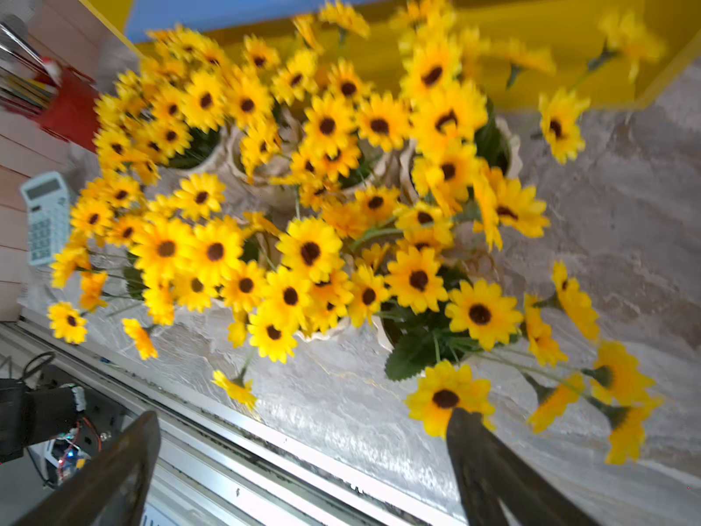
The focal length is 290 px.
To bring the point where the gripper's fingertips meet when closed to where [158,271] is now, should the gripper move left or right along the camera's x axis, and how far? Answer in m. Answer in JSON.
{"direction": "left", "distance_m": 0.110}

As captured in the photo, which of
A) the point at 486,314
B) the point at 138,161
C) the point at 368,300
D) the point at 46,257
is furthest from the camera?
the point at 46,257

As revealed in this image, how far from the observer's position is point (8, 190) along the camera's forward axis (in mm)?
469

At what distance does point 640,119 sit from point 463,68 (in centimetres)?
19.7

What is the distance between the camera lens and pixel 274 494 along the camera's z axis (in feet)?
1.008

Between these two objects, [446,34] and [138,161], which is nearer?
[446,34]

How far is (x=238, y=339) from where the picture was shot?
0.230 metres

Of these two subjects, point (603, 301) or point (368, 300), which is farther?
point (603, 301)

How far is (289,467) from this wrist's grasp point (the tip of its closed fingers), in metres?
0.269

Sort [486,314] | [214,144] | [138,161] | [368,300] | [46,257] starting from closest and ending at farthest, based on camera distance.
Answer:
[486,314]
[368,300]
[138,161]
[214,144]
[46,257]

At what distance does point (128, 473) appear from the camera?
7.0 centimetres

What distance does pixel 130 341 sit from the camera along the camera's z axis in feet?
1.285

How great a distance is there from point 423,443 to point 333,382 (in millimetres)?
97

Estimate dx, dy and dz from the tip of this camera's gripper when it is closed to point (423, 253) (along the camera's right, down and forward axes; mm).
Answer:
(55, -55, 88)

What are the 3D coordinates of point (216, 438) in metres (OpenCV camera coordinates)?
(-0.163, 0.198, 0.336)

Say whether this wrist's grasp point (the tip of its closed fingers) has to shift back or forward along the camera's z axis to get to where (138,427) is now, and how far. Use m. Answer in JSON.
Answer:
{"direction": "back", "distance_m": 0.018}

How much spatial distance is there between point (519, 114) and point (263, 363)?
1.214ft

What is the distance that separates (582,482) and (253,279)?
29.3 centimetres

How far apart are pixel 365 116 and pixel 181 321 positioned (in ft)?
1.129

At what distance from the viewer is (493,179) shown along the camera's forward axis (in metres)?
0.182

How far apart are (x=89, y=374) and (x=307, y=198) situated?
44.9 centimetres

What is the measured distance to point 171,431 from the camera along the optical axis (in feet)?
1.138

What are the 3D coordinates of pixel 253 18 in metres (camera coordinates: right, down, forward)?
(-0.093, -0.216, 0.265)

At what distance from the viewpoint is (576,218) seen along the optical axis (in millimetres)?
295

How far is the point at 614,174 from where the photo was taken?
0.970ft

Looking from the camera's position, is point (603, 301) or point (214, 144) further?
point (214, 144)

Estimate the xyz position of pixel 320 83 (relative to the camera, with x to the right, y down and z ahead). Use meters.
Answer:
(-0.023, -0.124, 0.214)
